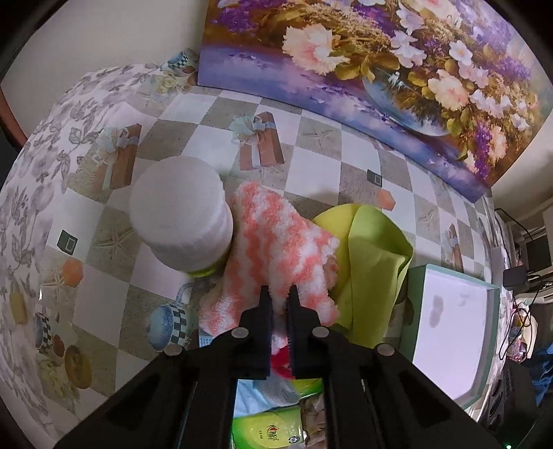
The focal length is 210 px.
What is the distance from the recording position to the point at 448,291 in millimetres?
226

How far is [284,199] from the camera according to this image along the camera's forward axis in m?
0.148

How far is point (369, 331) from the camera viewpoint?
0.460 feet

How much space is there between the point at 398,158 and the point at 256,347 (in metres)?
0.336

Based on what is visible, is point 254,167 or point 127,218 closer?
point 127,218

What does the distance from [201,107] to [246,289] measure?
25.0 centimetres

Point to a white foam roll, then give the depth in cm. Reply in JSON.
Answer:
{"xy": [180, 214], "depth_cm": 8.9}

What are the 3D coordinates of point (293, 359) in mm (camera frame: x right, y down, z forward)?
(7, 47, 71)

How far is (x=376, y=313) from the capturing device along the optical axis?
143mm

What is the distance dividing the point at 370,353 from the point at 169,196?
0.112m

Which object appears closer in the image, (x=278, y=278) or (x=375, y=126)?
(x=278, y=278)

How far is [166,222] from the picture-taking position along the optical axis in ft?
0.286

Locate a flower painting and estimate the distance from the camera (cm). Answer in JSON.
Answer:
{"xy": [380, 69], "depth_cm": 18.8}

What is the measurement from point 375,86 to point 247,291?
0.297 meters

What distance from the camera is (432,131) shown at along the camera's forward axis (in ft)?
0.774

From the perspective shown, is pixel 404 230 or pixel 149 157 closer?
pixel 149 157

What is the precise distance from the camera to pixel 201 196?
9.4 cm

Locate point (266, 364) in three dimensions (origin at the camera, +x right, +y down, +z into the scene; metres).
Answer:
(-0.003, 0.047, 0.068)

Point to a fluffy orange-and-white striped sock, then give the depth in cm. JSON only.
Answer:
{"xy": [277, 238], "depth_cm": 13.0}

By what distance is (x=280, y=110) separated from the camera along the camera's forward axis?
0.259 metres
